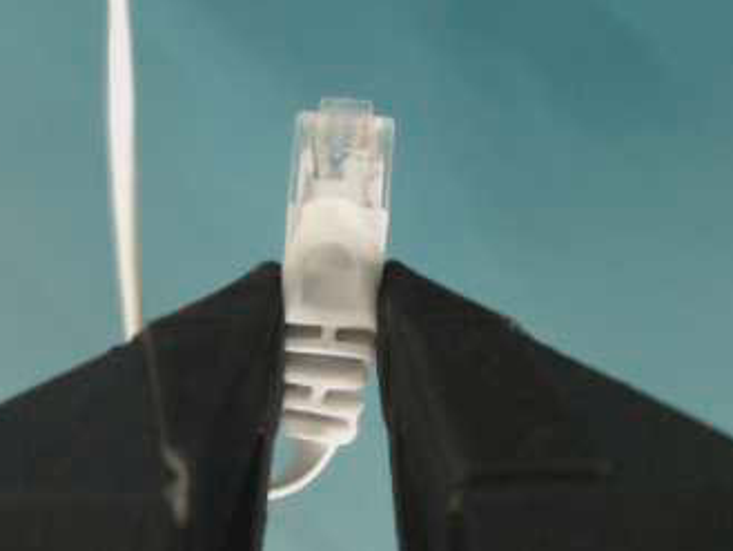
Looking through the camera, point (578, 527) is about 8.1 cm away.
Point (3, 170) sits 21.2 cm from the camera.
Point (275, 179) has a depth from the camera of 21.2 cm.
